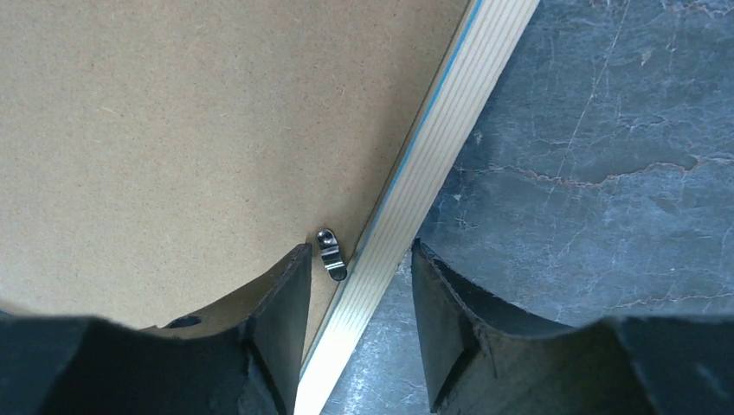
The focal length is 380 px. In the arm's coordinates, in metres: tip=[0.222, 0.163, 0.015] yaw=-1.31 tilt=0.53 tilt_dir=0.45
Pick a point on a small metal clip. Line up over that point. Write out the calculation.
Small metal clip: pixel (332, 259)
Where the gripper would land: (361, 250)
Error right in the image: about -0.012 m
Error up in the image: about -0.005 m
Image right, in the arm's axes = (cos(yaw), sin(yaw)) = (cos(-1.31), sin(-1.31)) = (0.258, -0.966)
Image up, in the arm's axes = (-sin(yaw), cos(yaw)) = (0.966, 0.258)
Move = error right * image right + error up * image up = -0.012 * (0.258, -0.966) + (-0.005) * (0.966, 0.258) = (-0.008, 0.010) m
New position = tip + move = (0.222, 0.163) + (-0.008, 0.010) = (0.214, 0.173) m
Length of the move = sqrt((-0.008)^2 + 0.010^2) = 0.013 m
Lined up already (within 0.02 m)? 0.013 < 0.02, so yes
